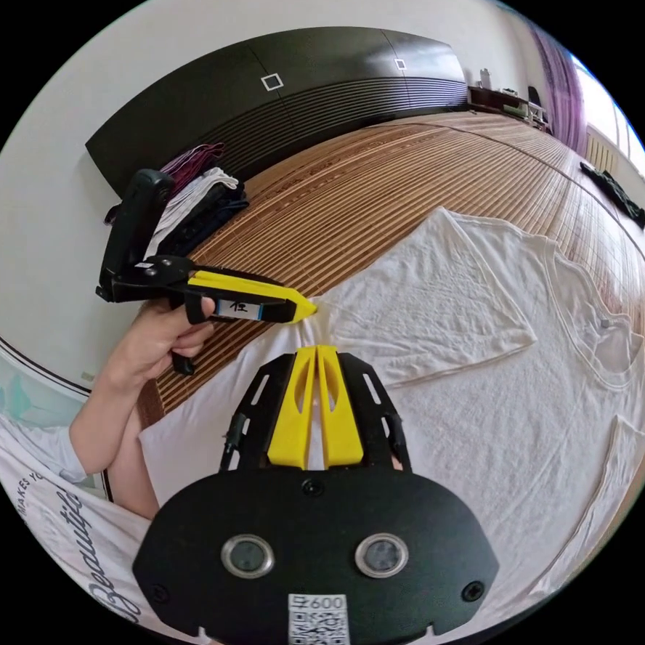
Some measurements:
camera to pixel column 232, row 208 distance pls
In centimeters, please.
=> It's roughly 54.7 cm from the lens.
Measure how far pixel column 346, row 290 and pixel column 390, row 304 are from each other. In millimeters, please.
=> roughly 67 mm
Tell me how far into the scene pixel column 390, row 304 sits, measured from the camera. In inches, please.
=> Estimated at 10.3 in.
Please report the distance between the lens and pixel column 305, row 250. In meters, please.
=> About 0.357 m.
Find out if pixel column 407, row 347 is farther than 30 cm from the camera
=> No.
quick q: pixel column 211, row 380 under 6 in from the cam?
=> No.
